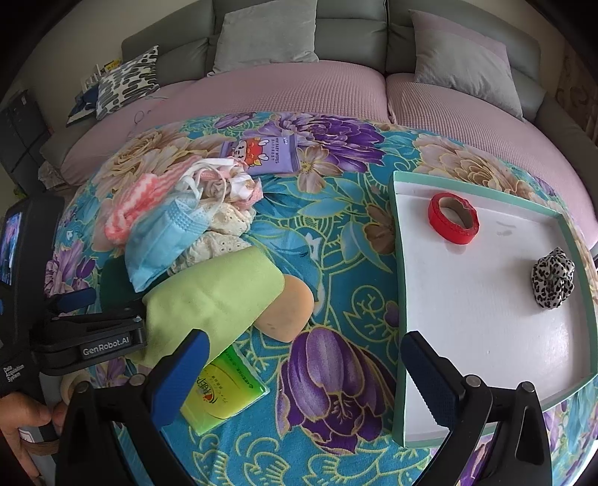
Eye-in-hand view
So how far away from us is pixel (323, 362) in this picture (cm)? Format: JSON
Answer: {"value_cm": 16}
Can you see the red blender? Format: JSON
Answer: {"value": false}
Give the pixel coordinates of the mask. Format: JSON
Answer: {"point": [165, 239]}
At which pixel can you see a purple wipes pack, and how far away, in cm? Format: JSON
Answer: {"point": [262, 153], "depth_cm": 25}
